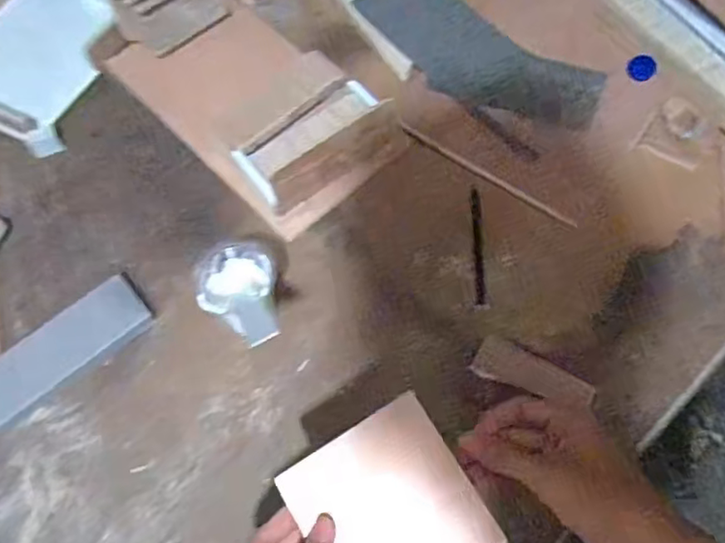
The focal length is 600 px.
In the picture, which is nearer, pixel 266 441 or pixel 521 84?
pixel 266 441

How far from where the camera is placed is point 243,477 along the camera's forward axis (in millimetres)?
540

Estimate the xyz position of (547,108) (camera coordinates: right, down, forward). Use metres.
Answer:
(0.210, -0.185, 0.686)

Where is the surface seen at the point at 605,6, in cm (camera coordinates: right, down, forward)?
(30.9, -33.8, 76.9)

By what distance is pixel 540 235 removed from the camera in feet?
2.063

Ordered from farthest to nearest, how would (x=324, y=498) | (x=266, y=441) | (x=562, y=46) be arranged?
(x=562, y=46) > (x=266, y=441) > (x=324, y=498)

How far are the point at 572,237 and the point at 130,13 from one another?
0.581 meters

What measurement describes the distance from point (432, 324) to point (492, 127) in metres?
0.244

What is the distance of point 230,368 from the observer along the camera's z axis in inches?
22.92

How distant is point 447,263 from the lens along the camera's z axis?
2.044 feet

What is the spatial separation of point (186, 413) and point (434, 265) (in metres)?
0.282

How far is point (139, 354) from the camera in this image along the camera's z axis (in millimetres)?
590

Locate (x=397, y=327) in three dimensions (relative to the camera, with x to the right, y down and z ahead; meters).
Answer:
(0.035, 0.056, 0.601)

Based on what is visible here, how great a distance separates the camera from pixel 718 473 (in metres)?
1.319

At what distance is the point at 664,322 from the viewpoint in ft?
1.961

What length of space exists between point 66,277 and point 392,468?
0.415 meters

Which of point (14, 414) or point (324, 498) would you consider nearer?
point (324, 498)

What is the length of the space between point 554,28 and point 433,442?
61.2cm

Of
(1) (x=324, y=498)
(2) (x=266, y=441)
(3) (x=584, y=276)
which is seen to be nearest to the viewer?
(1) (x=324, y=498)

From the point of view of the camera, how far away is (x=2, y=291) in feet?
2.047

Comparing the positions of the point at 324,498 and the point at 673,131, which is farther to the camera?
the point at 673,131

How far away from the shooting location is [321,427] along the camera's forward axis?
22.07 inches

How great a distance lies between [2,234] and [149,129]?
0.210 meters
